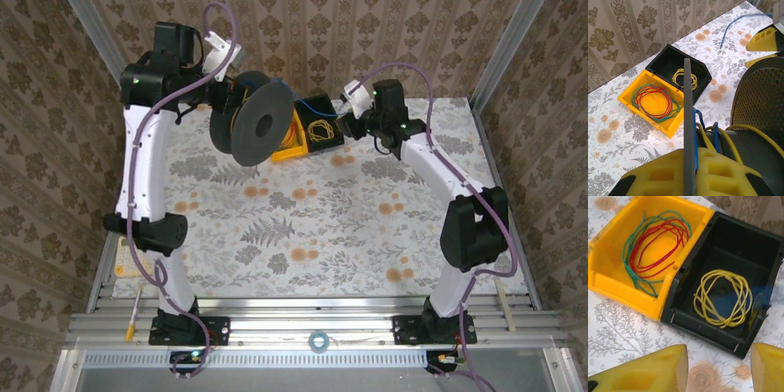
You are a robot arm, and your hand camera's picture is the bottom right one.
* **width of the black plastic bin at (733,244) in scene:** 118 mm
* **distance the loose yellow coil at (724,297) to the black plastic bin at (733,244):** 92 mm
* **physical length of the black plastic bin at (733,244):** 181 mm
